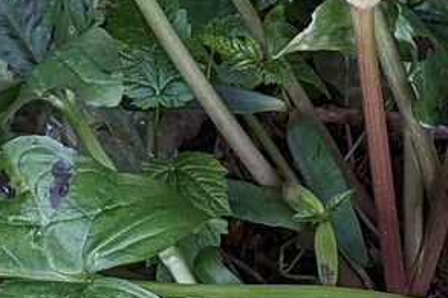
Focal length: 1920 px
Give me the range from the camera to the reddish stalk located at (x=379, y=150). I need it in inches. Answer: 26.6 inches.
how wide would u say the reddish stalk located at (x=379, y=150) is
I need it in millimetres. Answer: 7 millimetres.
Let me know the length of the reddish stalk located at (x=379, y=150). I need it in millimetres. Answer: 100 millimetres.
